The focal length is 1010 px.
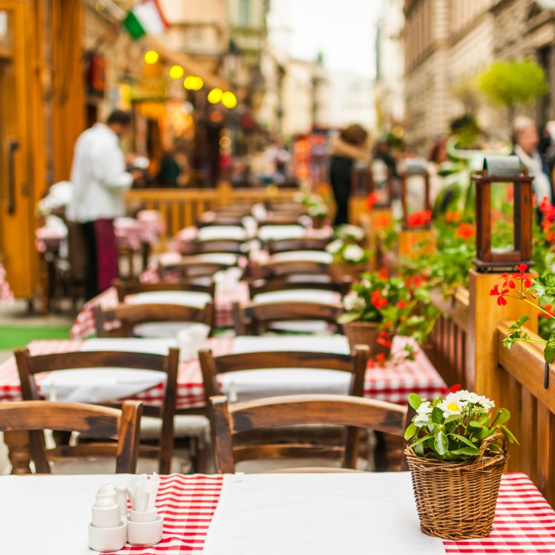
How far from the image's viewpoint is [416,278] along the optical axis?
4430mm

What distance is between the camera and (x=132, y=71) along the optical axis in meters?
22.2

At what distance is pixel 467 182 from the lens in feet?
21.0

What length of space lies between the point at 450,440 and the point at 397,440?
1.29 metres

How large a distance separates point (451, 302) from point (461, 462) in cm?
203

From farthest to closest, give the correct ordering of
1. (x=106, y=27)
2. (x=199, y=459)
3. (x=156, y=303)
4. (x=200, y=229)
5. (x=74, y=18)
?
(x=106, y=27), (x=74, y=18), (x=200, y=229), (x=156, y=303), (x=199, y=459)

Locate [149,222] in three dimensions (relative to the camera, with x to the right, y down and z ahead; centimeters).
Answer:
(-149, -64, 1182)

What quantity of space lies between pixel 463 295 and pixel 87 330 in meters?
2.47

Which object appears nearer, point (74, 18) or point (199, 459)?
point (199, 459)

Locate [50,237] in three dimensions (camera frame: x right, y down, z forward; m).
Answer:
(-2.25, -0.39, 10.02)

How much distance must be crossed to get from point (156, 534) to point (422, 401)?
25.4 inches

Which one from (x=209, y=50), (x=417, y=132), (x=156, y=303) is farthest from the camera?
(x=417, y=132)

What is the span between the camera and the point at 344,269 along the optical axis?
6574mm

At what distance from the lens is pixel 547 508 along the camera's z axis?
2363 mm

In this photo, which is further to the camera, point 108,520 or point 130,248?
point 130,248

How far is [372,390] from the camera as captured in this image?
3.75 metres

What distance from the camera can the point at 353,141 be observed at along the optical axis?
39.5ft

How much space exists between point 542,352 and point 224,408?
87 cm

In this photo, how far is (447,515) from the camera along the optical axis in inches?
84.0

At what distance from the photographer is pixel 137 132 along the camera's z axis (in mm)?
22625

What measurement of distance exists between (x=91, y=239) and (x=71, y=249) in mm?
204

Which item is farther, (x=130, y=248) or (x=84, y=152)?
(x=130, y=248)

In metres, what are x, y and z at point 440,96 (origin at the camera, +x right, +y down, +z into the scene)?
(8.43, -9.36, 52.31)
